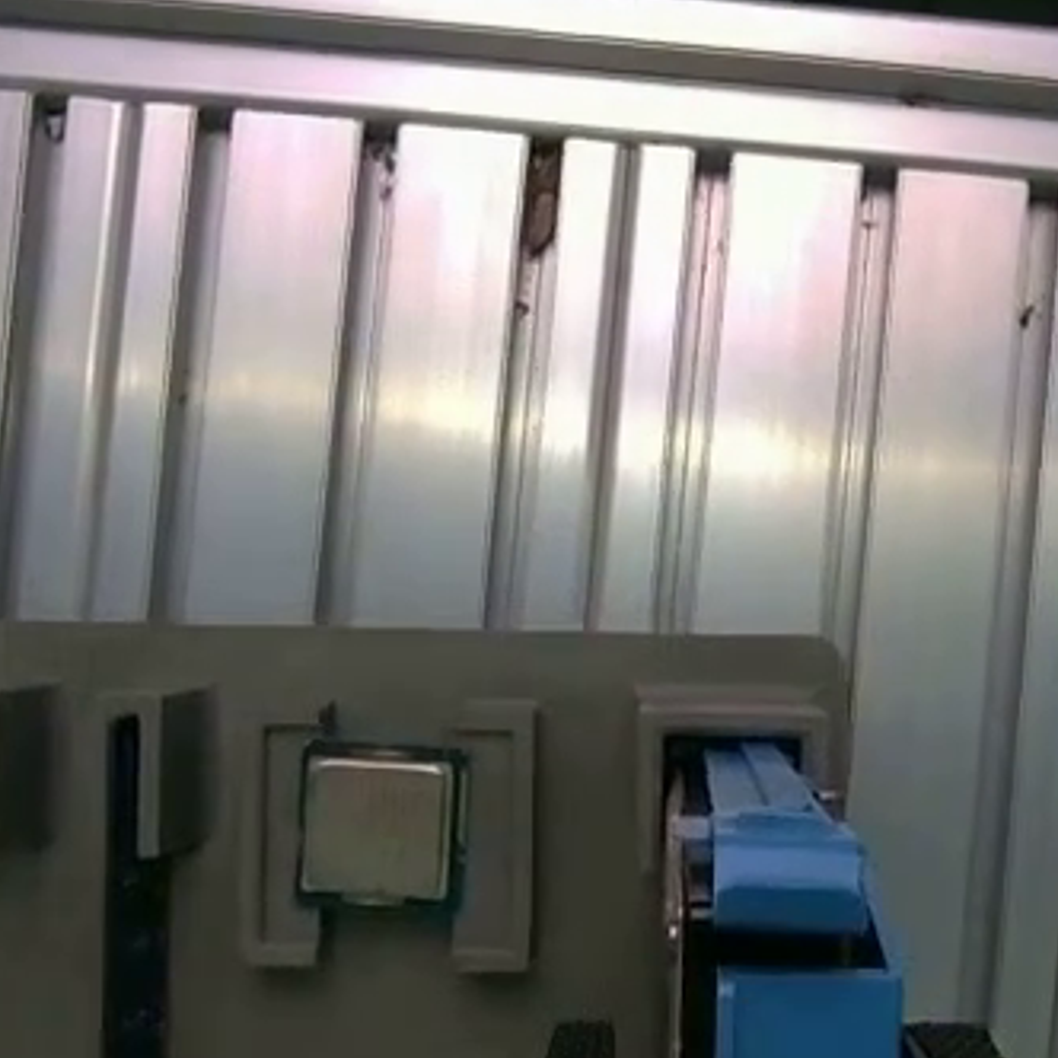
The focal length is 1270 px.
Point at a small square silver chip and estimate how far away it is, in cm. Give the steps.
Position in the image: (377, 811)
Edge pixels: (304, 824), (451, 832)
Size in the image = √((451 - 304)² + (832 - 824)²) = 147 px
Physical size ≈ 3.2 cm
Distance from the camera = focal length × physical size / size in the image = 1270 × 3.2 / 147 = 27.6 cm
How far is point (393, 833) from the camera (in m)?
0.277
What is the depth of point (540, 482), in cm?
30.0
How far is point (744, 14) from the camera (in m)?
0.300
